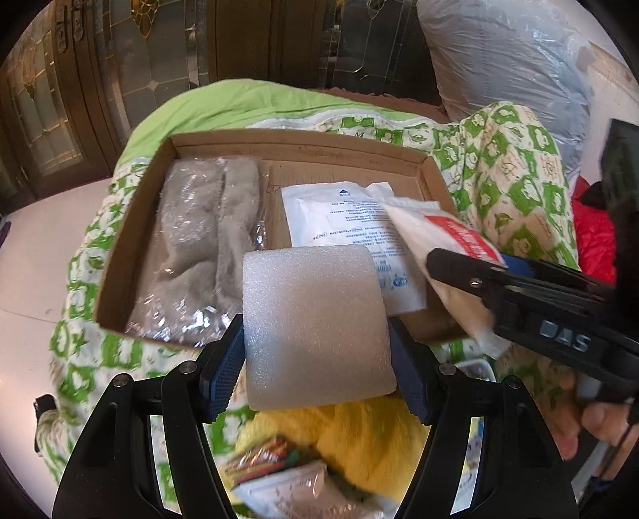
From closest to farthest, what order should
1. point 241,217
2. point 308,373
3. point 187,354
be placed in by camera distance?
1. point 308,373
2. point 187,354
3. point 241,217

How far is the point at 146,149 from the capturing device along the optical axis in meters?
0.261

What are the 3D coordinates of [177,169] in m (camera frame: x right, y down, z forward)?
(-0.135, -0.090, 0.201)

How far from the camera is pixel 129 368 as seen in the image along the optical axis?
134 millimetres

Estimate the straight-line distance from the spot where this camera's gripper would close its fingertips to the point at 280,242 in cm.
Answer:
9.2

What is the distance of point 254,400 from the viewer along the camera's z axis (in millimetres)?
93

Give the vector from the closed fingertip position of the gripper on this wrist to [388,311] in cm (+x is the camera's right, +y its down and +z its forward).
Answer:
(5.6, 0.4, 5.0)

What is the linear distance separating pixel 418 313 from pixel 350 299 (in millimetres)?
102

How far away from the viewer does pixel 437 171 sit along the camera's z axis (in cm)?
23.2

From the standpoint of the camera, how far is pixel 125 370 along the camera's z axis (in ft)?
0.432

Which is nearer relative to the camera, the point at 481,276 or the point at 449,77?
the point at 481,276

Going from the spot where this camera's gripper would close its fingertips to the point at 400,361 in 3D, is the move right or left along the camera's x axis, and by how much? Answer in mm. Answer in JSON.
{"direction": "right", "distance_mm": 35}

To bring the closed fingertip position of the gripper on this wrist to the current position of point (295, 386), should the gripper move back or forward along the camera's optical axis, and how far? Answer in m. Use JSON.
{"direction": "back", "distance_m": 0.035}

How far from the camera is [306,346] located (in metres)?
0.103

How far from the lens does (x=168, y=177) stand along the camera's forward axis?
196 mm

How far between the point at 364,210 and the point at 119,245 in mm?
208

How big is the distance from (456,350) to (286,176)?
23.5cm

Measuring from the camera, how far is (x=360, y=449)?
105mm

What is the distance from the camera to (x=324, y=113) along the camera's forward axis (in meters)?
0.274

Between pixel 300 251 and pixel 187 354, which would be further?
pixel 187 354

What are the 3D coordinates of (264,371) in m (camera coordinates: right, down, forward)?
(-0.022, 0.047, 0.097)

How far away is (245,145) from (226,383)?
8.91 inches

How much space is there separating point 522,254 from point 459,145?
0.176 metres

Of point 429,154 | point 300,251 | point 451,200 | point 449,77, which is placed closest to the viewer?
point 300,251

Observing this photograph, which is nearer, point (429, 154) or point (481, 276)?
point (481, 276)

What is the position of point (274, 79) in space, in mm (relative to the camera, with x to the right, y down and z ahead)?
(-157, -680, 727)

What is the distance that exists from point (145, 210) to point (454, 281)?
0.241 meters
